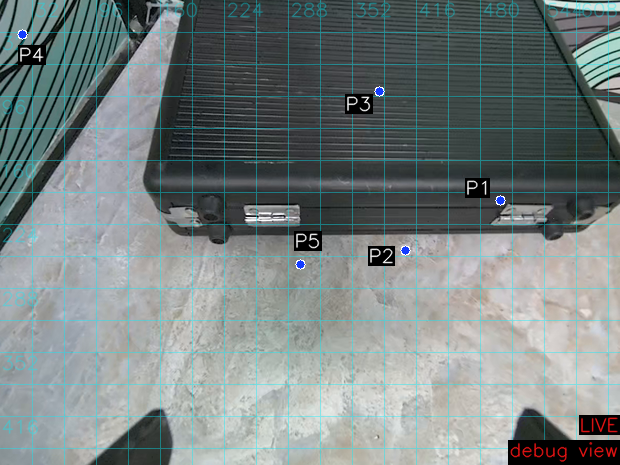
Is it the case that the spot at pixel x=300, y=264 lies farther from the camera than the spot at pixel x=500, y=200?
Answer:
Yes.
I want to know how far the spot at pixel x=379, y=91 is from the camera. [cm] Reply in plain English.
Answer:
I'd estimate 23.0 cm.
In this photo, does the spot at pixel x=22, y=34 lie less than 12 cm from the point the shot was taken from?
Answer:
No.
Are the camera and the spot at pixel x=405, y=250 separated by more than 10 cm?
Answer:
Yes.
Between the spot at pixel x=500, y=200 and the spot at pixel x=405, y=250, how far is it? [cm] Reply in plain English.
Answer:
Straight line: 7.2 cm.
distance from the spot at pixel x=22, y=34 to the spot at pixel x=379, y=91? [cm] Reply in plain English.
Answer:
Close to 28.3 cm.
